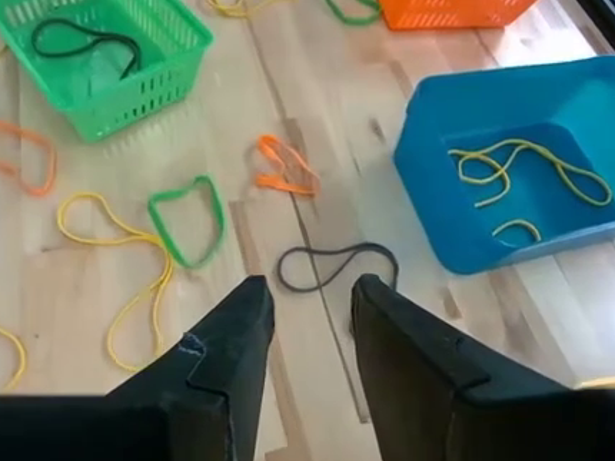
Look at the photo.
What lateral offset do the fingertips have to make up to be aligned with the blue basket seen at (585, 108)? From here, 23.9 centimetres right.
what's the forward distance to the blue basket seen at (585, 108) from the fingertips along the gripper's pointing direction The blue basket seen at (585, 108): 28.3 centimetres.
